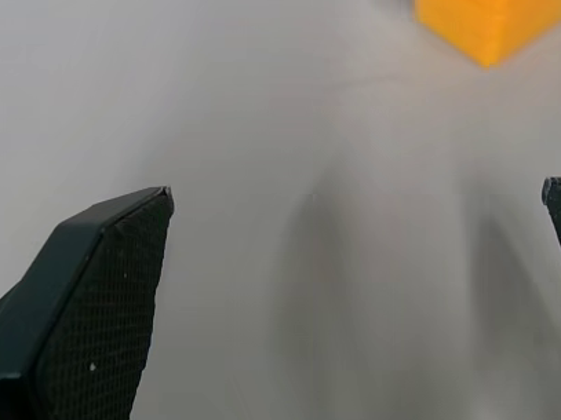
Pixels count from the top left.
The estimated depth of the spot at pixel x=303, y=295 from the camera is 120 mm.
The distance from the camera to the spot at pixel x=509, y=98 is 138 mm.
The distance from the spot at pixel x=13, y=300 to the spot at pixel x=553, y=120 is 125 mm.
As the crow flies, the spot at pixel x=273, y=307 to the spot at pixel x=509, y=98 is 82 mm.
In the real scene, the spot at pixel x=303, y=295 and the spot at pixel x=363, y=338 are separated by 16 mm, point to point.
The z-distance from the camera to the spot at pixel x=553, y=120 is 132 mm.
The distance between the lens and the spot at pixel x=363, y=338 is 114 mm.
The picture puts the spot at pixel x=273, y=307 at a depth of 119 mm.
